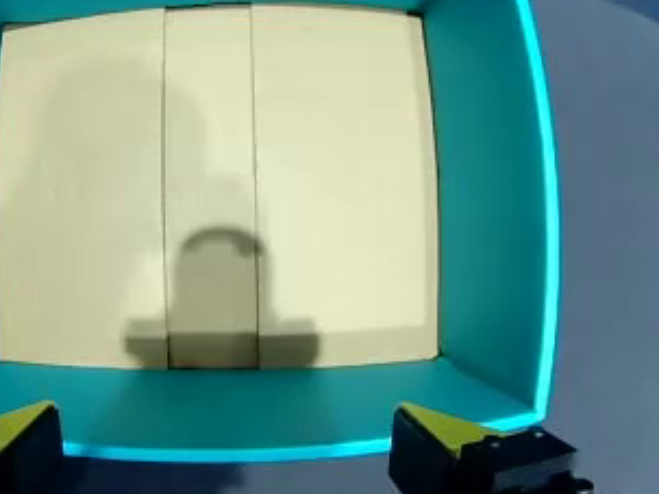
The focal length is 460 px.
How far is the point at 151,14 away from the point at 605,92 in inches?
17.56

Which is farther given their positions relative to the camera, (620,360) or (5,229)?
(620,360)

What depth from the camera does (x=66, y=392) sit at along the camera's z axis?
0.799ft

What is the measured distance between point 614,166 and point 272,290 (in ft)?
1.208

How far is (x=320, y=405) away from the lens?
0.256 meters

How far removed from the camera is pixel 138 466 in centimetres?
31.6

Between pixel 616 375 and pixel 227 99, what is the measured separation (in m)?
0.471

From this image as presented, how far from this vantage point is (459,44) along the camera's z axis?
0.301 meters

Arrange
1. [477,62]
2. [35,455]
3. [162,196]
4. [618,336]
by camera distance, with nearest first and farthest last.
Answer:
[35,455] < [477,62] < [162,196] < [618,336]

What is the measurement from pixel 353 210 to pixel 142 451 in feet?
0.740

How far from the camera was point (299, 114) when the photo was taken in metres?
0.334

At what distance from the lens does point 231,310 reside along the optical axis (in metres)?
0.326

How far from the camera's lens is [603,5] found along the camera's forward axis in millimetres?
413

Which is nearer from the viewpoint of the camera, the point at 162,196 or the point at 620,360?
the point at 162,196

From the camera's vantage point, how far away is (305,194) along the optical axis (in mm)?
337

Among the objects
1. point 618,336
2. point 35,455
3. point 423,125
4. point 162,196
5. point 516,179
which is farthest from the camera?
point 618,336

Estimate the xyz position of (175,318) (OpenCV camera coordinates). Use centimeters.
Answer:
(-11.1, 5.2, 31.7)

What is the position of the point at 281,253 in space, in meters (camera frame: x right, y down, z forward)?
(-0.035, 0.005, 0.334)

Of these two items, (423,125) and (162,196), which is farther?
(423,125)

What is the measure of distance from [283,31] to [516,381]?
0.971 feet

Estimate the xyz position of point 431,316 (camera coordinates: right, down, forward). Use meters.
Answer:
(0.083, 0.055, 0.361)

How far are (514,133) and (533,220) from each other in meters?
0.053

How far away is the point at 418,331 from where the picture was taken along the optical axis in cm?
35.7
